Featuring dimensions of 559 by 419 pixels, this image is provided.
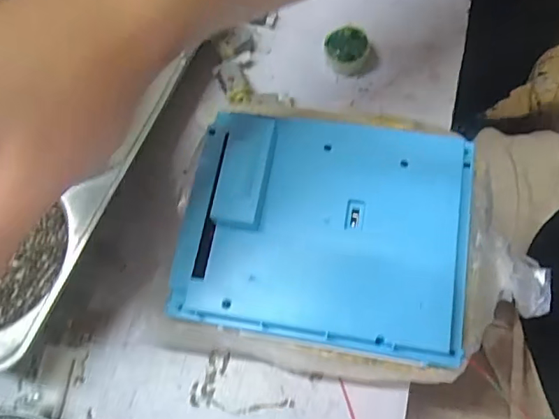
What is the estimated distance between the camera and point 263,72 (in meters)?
0.371

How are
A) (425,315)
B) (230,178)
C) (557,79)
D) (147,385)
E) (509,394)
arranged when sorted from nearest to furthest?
(425,315) → (230,178) → (147,385) → (509,394) → (557,79)

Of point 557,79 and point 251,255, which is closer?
point 251,255

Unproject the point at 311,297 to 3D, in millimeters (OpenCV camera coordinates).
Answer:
(17, 46, 255)

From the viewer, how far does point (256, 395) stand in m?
0.298

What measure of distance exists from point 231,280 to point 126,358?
0.101 metres

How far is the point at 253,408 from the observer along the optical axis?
0.296 metres

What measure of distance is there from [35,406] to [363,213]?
0.747 feet

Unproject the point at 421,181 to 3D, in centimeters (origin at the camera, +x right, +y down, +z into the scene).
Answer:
(8.0, -1.5, 26.8)

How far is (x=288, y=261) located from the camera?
26.1cm

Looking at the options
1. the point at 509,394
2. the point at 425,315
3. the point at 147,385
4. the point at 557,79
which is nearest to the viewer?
the point at 425,315

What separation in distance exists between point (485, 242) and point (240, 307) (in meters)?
0.145

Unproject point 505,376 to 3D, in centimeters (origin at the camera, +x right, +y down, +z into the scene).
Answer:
(16.6, 12.2, 34.8)

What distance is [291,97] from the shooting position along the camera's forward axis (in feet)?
1.184

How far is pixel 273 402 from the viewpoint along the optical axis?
11.64 inches

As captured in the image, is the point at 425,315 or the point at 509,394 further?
the point at 509,394

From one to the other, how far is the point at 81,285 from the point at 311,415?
0.569ft

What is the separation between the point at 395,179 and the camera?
27.1 cm

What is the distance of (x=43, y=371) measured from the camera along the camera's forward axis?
310 millimetres

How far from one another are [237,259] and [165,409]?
0.111 metres

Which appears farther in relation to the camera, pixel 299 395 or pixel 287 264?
pixel 299 395

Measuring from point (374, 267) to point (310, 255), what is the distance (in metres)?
0.035

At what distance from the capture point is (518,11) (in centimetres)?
62.3
